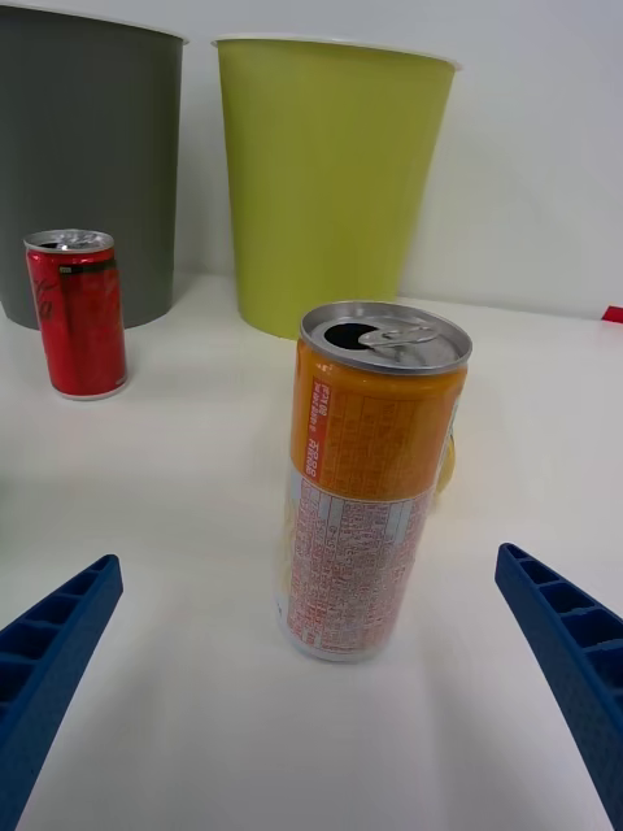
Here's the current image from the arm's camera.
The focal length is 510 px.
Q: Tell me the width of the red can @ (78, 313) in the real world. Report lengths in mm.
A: I'd put it at 53 mm.
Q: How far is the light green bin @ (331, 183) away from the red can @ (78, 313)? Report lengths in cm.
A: 21 cm or so.
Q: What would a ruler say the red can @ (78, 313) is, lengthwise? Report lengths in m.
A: 0.11 m end to end.
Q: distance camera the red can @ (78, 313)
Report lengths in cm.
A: The depth is 32 cm.
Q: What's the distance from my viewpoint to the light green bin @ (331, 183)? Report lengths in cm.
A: Roughly 39 cm.
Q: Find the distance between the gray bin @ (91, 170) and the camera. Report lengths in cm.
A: Roughly 38 cm.
